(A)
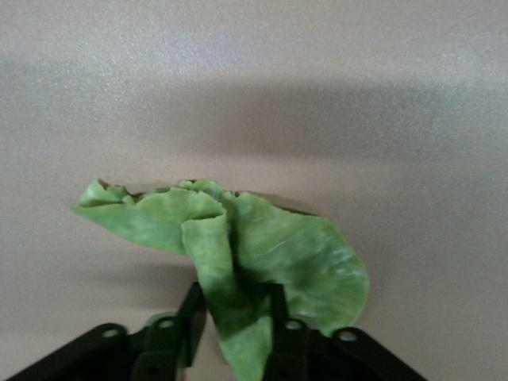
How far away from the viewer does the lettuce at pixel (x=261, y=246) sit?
14.1 cm.
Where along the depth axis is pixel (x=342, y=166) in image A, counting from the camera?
14.6 cm.
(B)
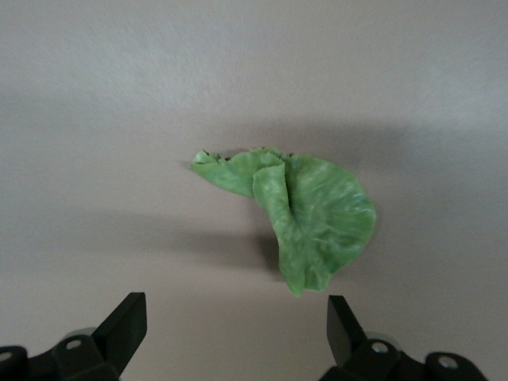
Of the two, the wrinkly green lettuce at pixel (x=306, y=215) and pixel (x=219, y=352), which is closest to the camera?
The wrinkly green lettuce at pixel (x=306, y=215).
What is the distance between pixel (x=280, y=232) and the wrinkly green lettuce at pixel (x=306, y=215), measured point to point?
2.7 cm.
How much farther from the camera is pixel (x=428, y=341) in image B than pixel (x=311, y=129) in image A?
13.5 cm.
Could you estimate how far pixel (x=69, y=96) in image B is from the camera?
22.1 cm.
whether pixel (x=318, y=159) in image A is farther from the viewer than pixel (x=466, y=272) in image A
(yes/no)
No.
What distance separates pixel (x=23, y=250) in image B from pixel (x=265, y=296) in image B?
20.7 cm.
